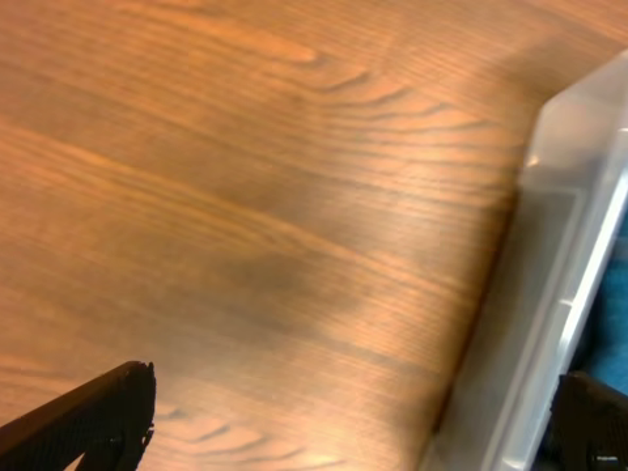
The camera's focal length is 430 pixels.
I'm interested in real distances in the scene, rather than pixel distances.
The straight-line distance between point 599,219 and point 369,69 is 19.0 centimetres.
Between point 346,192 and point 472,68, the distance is 13.0 centimetres.
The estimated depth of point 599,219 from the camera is 17.6 centimetres.
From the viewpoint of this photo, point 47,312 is 32.8 centimetres away.
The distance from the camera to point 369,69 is 30.3 centimetres.
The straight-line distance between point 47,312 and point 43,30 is 19.7 centimetres.
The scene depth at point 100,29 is 30.7 centimetres.
